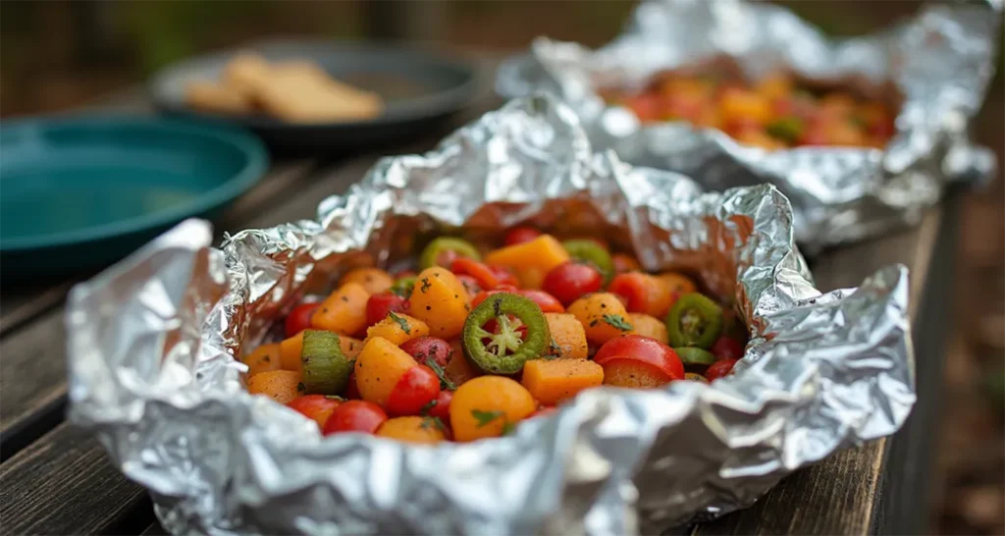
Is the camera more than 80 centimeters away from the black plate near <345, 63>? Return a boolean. true
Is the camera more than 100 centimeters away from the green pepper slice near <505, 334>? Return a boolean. false
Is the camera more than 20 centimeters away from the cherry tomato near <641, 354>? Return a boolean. true
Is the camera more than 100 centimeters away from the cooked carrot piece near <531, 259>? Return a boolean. false
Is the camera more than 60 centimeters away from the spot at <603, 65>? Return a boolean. true
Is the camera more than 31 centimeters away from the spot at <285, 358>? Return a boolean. true
